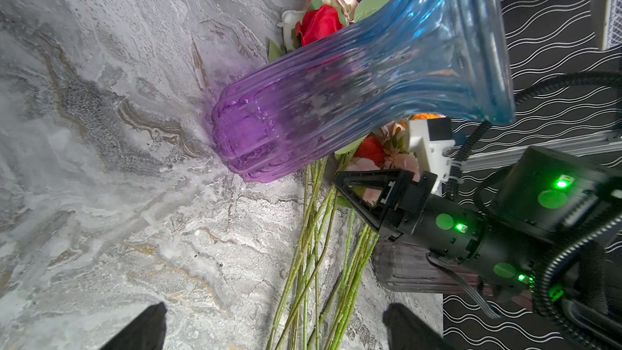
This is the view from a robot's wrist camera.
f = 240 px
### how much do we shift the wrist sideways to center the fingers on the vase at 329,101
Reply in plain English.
Compared with the fingertips, the vase at 329,101 sits off to the side by 1.5 inches to the right.

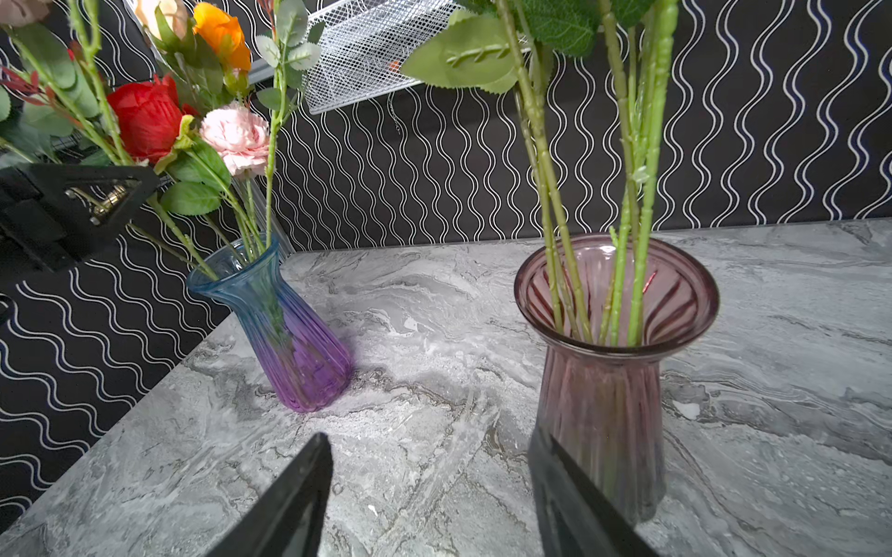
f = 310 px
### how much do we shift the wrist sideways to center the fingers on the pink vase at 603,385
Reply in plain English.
Compared with the fingertips, the pink vase at 603,385 sits off to the side by 4.0 inches to the right.

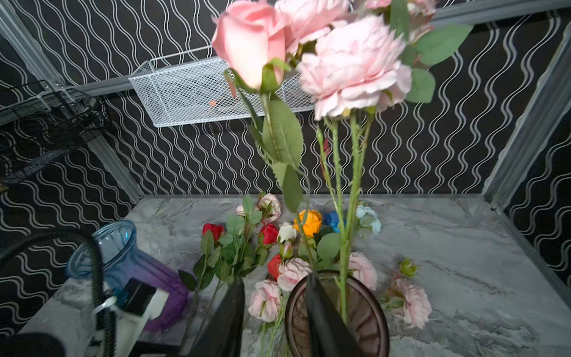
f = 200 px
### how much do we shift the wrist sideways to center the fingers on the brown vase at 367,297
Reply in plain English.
Compared with the fingertips, the brown vase at 367,297 sits off to the side by 3.9 inches to the right.

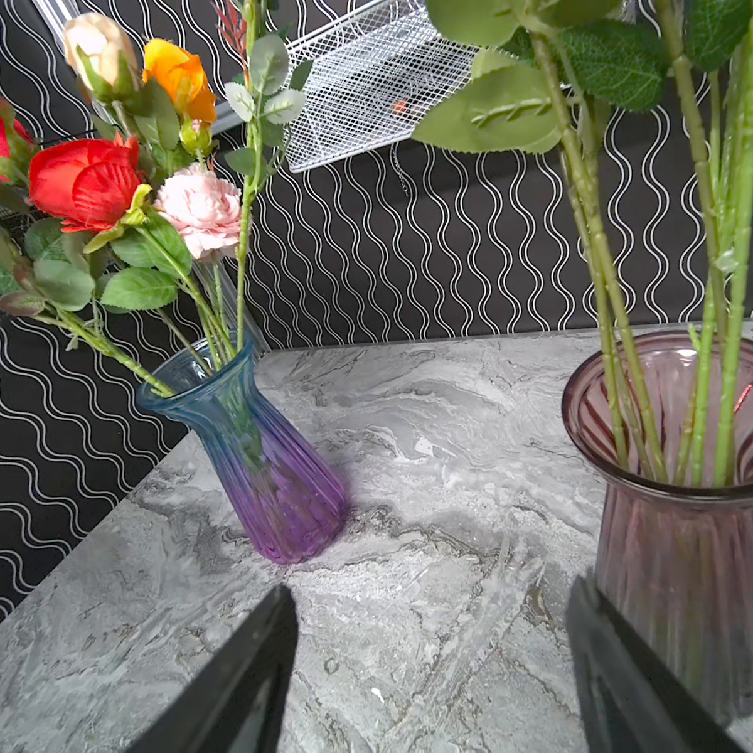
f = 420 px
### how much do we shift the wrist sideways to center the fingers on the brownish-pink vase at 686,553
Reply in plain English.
Compared with the fingertips, the brownish-pink vase at 686,553 sits off to the side by 4.5 inches to the right.

